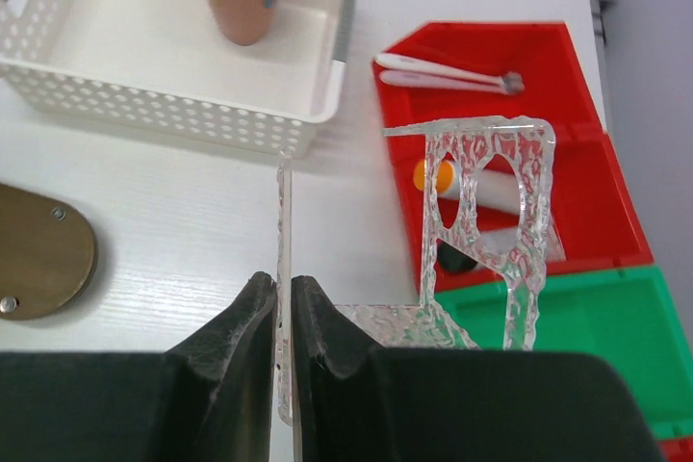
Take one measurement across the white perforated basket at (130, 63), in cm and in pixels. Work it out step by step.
True size ≈ 28.3 cm
Opposite edges: (2, 78), (343, 78)
Size in pixels = 343 - 2 = 341 px
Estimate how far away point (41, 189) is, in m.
0.370
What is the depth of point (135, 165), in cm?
38.7
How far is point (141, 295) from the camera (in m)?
0.353
